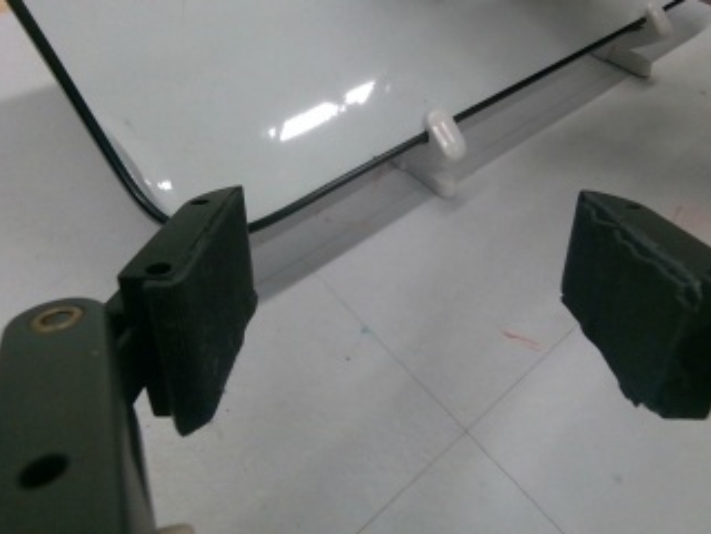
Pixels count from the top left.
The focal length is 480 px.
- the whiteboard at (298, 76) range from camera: 177 millimetres
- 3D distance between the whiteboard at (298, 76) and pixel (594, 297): 130 millimetres
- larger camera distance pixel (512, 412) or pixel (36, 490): pixel (512, 412)
